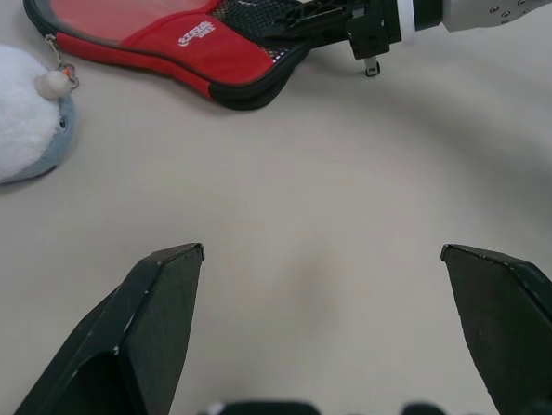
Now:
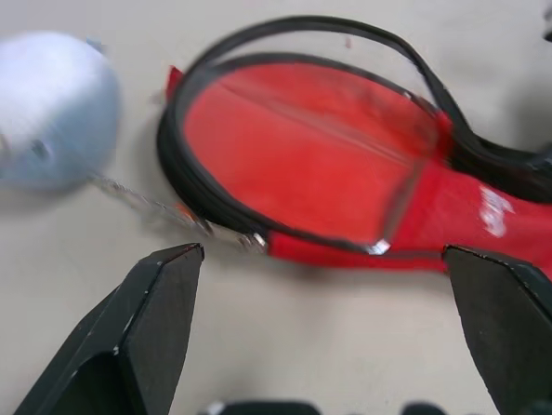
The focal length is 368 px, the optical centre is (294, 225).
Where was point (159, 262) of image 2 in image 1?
on the gripper
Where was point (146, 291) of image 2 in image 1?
on the gripper
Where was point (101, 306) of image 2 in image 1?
on the gripper
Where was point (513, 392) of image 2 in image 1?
on the gripper
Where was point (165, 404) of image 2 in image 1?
on the gripper
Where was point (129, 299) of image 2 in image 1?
on the gripper
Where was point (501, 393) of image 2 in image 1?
on the gripper
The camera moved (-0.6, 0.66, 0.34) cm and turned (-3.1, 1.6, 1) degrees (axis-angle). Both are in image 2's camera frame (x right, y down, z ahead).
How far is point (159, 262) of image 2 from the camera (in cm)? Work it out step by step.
Same point in image 1: it moves with the camera, so can't triangulate
Depth ≈ 7.7 cm
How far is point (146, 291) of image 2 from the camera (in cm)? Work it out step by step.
Same point in image 1: it moves with the camera, so can't triangulate
Depth ≈ 6.8 cm
